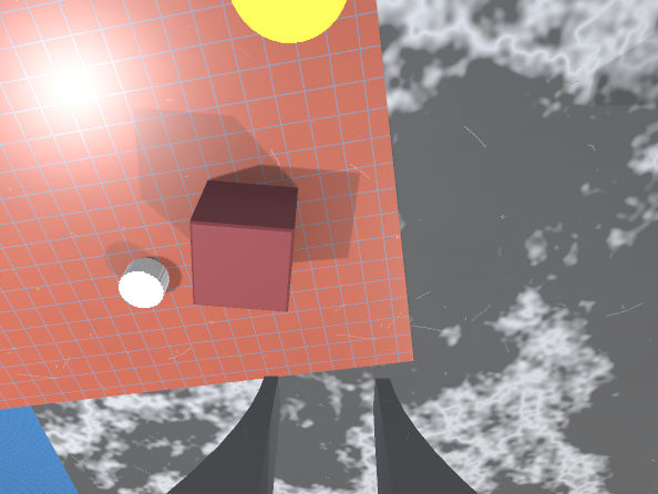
To aim directly at pixel 374,471, the end effector must shift, in its own camera frame, down.
From the lens, the cap at 144,282 is about 31.2 centimetres away.
Seen from the gripper's frame, the fingertips reach pixel 566,79 by moving 11.2 centimetres right, 4.8 centimetres up and 16.2 centimetres forward.
For the fingers to line up with the block at 243,245, the hand should shift 4.0 centimetres left.
Centering the tool tip on the cap at 144,282 calls for a sideways translation of 10.4 centimetres left.
